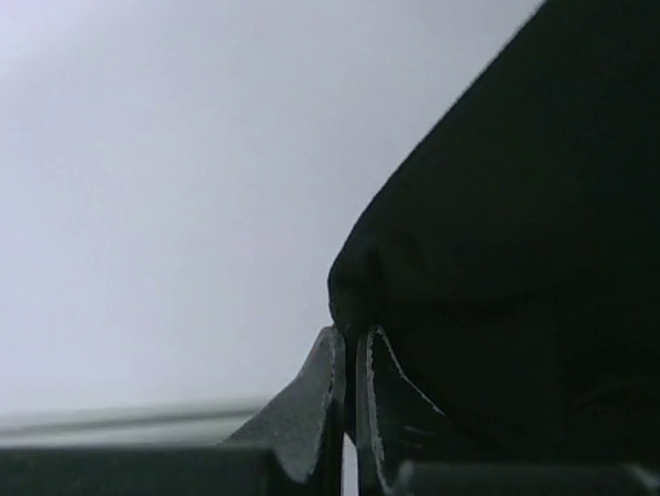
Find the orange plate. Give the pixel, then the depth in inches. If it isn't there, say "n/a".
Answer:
n/a
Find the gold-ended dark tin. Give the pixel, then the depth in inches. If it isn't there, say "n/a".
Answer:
n/a
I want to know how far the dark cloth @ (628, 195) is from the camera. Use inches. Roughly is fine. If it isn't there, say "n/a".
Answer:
8 inches.
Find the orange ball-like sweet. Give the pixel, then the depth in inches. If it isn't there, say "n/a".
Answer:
n/a
